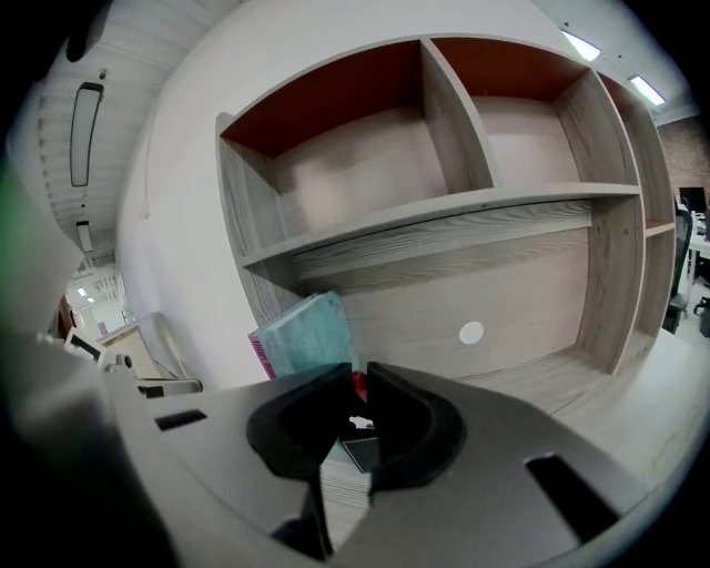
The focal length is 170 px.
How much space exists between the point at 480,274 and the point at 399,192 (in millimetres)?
191

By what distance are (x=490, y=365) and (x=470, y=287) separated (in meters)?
0.19

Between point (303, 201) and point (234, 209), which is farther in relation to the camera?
point (303, 201)

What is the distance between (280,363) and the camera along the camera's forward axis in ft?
0.57

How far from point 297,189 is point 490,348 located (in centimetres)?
49.2

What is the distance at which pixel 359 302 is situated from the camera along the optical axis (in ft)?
1.02

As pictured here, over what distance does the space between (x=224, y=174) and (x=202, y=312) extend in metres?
0.57

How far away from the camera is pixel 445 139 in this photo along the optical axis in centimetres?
16.6

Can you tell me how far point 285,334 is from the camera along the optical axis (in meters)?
0.17

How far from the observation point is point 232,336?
1.505ft

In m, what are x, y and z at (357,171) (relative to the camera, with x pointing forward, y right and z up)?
(0.253, 0.000, 0.188)

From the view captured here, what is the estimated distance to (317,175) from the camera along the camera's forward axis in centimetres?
27.1

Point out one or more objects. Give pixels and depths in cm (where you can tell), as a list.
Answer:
- red pen [358, 383]
- white round disc [472, 332]: 27.4 cm

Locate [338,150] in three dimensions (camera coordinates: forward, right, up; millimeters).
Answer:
(250, -34, 233)

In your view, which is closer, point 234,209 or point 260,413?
point 260,413

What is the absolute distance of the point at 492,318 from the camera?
25.7 centimetres

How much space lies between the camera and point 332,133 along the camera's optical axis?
24.3cm

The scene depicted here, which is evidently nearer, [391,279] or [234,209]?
[234,209]
